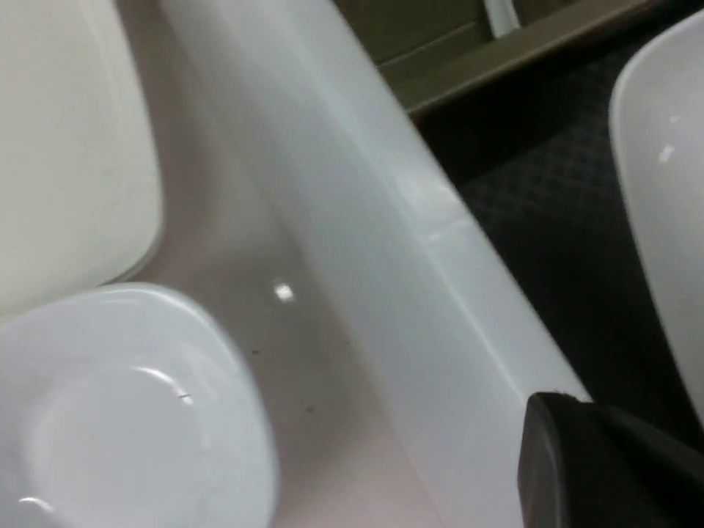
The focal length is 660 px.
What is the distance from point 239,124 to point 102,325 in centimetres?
12.6

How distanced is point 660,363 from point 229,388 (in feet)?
0.708

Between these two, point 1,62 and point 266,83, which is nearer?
point 266,83

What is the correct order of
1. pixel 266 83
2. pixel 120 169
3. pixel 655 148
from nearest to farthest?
pixel 266 83 < pixel 120 169 < pixel 655 148

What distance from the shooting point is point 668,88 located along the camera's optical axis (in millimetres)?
374

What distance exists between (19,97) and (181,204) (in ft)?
0.302

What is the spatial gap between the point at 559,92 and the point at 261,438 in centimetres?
24.4

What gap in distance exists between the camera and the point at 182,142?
34.8 centimetres

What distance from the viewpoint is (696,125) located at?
1.223ft

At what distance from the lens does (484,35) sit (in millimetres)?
397

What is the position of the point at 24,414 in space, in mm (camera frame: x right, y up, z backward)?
(-134, -62, -267)

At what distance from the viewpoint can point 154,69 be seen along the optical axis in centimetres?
35.6

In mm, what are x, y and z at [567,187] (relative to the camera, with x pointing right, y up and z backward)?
(114, 41, -357)

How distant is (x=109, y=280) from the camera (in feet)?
0.978

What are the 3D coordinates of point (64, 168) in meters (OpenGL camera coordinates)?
(-0.138, 0.046, -0.315)

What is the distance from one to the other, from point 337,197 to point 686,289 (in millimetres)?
203

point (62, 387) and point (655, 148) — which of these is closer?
point (62, 387)

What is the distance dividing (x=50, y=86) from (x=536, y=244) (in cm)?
25.6

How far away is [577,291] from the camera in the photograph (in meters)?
0.344

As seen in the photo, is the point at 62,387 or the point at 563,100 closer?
the point at 62,387

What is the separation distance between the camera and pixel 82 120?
32.0cm

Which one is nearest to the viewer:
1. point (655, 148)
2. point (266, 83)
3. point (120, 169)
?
point (266, 83)

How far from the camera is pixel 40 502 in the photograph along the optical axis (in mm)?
266
